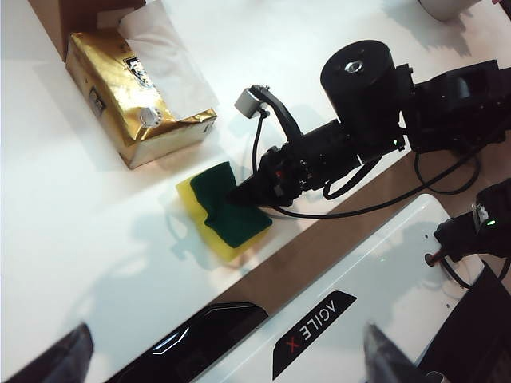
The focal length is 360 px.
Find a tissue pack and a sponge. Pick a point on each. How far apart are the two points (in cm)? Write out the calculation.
Tissue pack: at (121, 95), depth ≈ 35.9 cm
Sponge: at (229, 227), depth ≈ 40.4 cm
Difference in the image plane ≈ 16.9 cm
Depth difference = 40.4 − 35.9 = 4.5 cm
Distance = √(difference in the image plane² + depth difference²) = √(16.9² + 4.5²) = 17.5 cm
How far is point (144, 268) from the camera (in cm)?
36.5
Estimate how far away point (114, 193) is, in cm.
37.9
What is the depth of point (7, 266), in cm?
31.6
